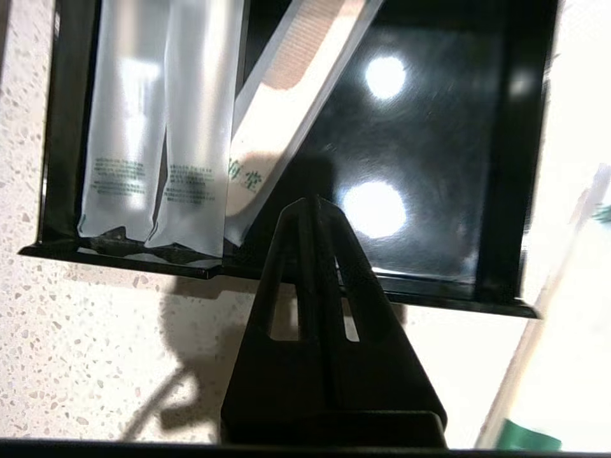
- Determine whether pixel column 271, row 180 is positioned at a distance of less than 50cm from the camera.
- yes
